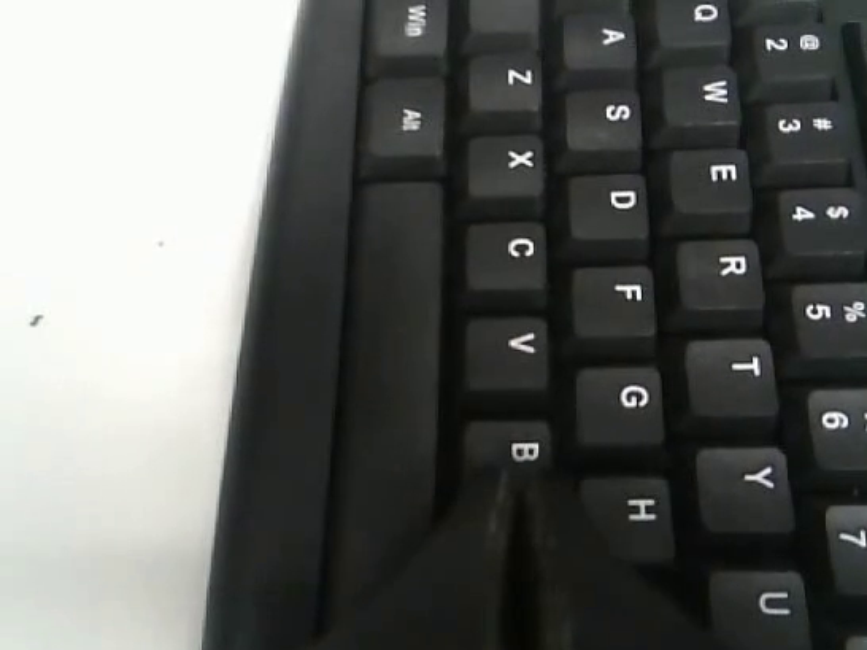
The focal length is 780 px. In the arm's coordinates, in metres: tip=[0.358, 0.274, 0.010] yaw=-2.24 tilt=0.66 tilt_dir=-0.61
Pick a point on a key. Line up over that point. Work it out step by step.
Key: pixel (404, 108)
Going straight down, the gripper lands at: (517, 566)
Offset right in the image: about -0.024 m
Offset up in the image: about 0.087 m
Image right, in the arm's axes = (cos(yaw), sin(yaw)) = (cos(-2.24), sin(-2.24)) = (-0.620, -0.784)
Image up, in the arm's axes = (-sin(yaw), cos(yaw)) = (0.784, -0.620)
Move = offset right * image right + offset up * image up = -0.024 * (-0.620, -0.784) + 0.087 * (0.784, -0.620) = (0.083, -0.035) m
Goal = tip + move = (0.358, 0.274) + (0.083, -0.035) = (0.441, 0.239) m
Length of the move = sqrt(0.083^2 + (-0.035)^2) = 0.090 m
Already lined up (within 0.02 m)? 0.090 >= 0.02, so no
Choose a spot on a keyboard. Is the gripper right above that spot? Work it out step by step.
Keyboard: pixel (672, 251)
Going straight down, the gripper lands at: (517, 566)
Offset right in the image: about 0.027 m
Offset up in the image: about 0.055 m
Image right, in the arm's axes = (cos(yaw), sin(yaw)) = (cos(-2.24), sin(-2.24)) = (-0.620, -0.784)
Image up, in the arm's axes = (-sin(yaw), cos(yaw)) = (0.784, -0.620)
Move = offset right * image right + offset up * image up = 0.027 * (-0.620, -0.784) + 0.055 * (0.784, -0.620) = (0.026, -0.055) m
Goal = tip + move = (0.358, 0.274) + (0.026, -0.055) = (0.384, 0.219) m
Length of the move = sqrt(0.026^2 + (-0.055)^2) = 0.061 m
Lined up (within 0.02 m)? 0.061 >= 0.02, so no
